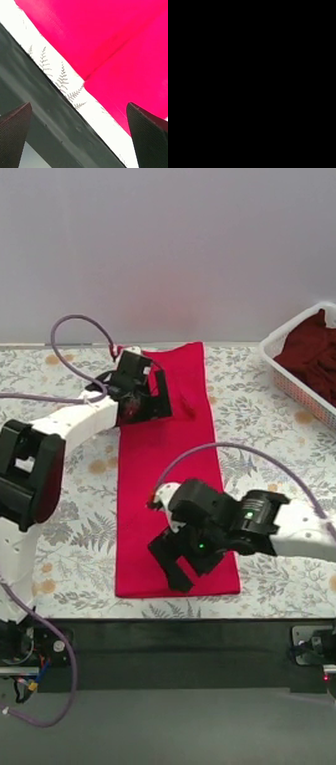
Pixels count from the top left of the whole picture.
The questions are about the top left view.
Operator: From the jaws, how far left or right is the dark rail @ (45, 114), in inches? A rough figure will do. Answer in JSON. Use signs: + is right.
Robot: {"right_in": -2}
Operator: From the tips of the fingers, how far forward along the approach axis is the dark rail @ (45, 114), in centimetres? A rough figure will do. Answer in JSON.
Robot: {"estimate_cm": 6}
